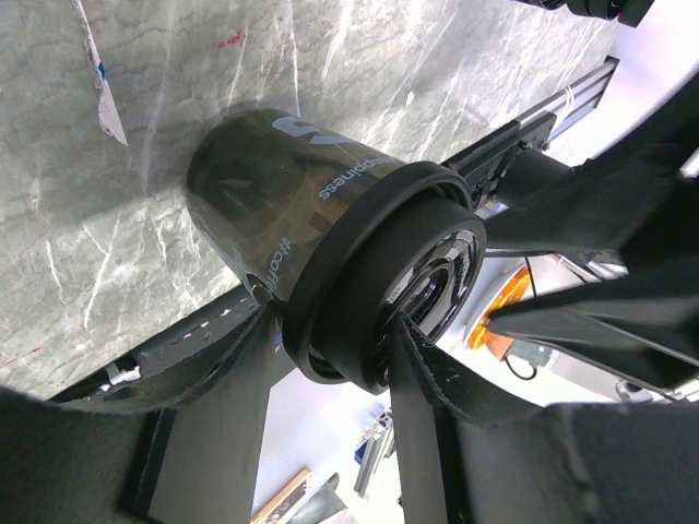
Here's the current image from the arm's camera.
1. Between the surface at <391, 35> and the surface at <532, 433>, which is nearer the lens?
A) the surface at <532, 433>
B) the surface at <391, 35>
A
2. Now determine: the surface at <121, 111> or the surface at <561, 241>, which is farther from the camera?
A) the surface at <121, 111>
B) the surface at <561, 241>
B
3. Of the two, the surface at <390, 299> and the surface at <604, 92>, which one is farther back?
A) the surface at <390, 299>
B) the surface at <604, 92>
B
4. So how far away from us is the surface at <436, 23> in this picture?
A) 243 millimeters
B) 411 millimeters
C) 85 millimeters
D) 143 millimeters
A
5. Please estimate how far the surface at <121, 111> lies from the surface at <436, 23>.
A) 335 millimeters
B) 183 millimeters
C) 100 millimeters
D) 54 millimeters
B
